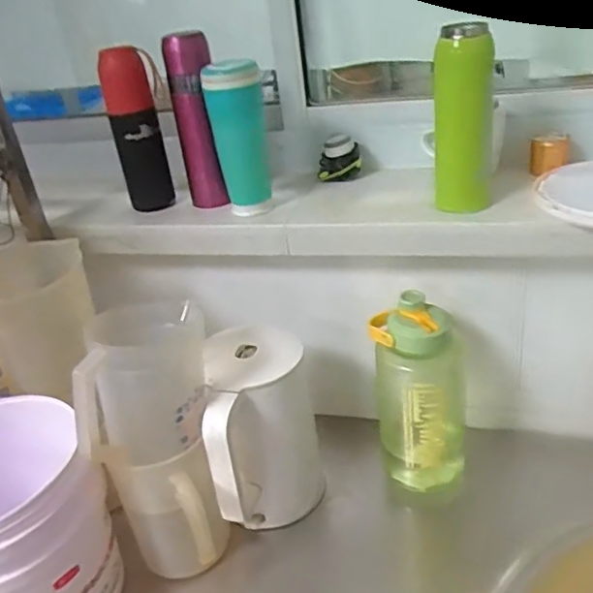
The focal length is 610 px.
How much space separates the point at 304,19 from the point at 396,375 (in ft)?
1.751

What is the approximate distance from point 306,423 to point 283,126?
462 mm

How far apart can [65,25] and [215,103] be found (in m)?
0.548

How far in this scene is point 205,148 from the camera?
846 mm

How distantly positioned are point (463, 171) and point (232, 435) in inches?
16.50

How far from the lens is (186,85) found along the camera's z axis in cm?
82.3

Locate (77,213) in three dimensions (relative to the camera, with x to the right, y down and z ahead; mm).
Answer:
(-335, -127, 927)

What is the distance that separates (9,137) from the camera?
0.852 metres

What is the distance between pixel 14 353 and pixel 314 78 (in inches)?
22.91

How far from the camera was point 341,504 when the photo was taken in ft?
2.827

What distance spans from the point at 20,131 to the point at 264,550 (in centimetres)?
65.8

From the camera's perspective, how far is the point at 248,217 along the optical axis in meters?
0.838

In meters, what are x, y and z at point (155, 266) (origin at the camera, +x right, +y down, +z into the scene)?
(-0.199, -0.042, 0.858)

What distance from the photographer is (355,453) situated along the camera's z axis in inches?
35.21

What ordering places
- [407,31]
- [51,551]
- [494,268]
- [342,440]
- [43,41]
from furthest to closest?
[43,41] > [407,31] > [342,440] > [494,268] > [51,551]

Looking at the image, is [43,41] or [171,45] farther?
[43,41]

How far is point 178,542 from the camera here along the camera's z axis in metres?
0.733

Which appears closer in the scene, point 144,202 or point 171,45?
point 171,45

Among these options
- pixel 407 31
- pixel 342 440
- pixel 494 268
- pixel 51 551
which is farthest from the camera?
pixel 407 31

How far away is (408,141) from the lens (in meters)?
0.926

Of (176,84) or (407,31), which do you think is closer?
(176,84)

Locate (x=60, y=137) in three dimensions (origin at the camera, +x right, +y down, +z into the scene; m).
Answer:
(-0.358, -0.242, 0.919)

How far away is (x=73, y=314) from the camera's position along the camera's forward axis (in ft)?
2.419
